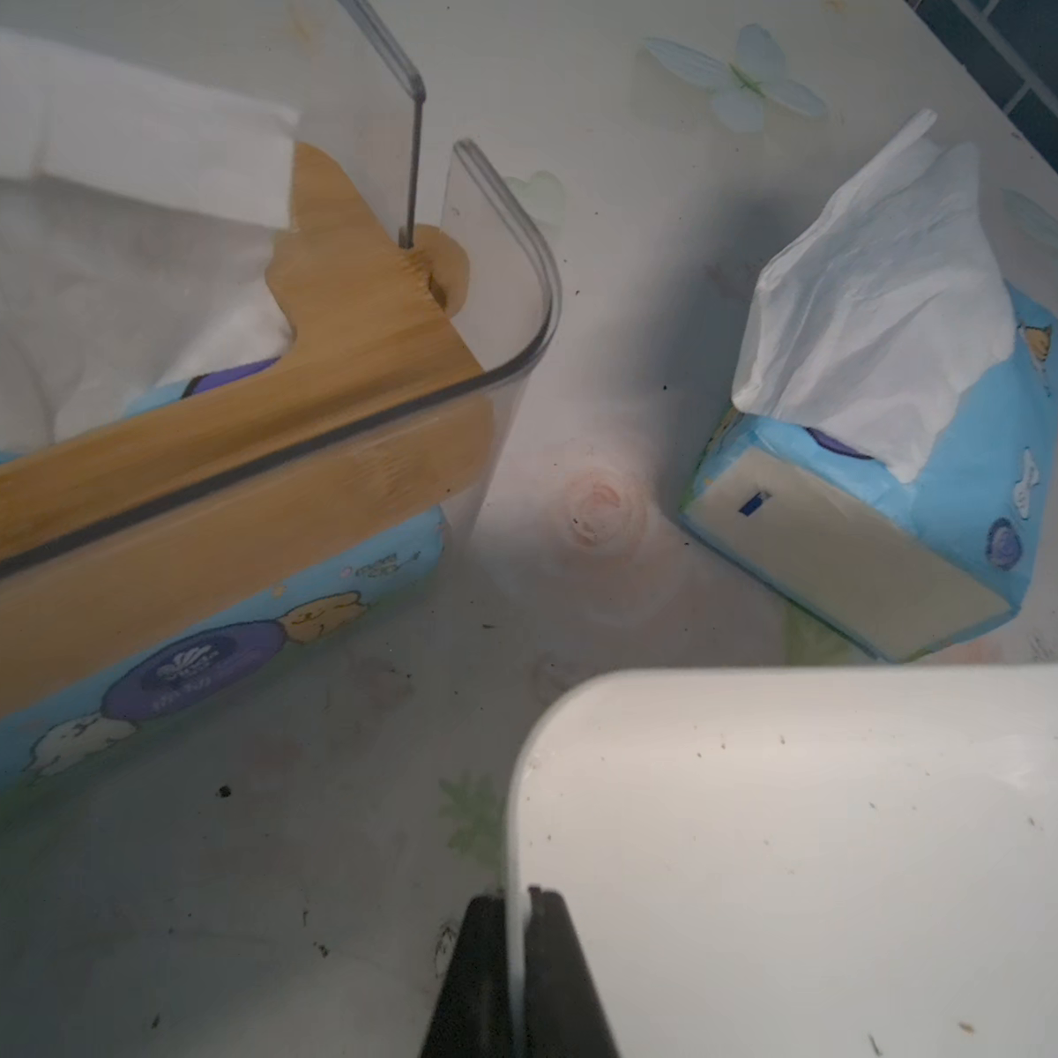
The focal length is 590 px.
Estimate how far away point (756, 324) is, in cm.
18.7
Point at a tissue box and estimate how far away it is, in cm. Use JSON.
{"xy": [904, 563], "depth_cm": 18.6}
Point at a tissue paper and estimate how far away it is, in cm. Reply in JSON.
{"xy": [881, 314], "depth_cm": 17.8}
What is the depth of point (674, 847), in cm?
13.7
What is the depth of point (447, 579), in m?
0.198
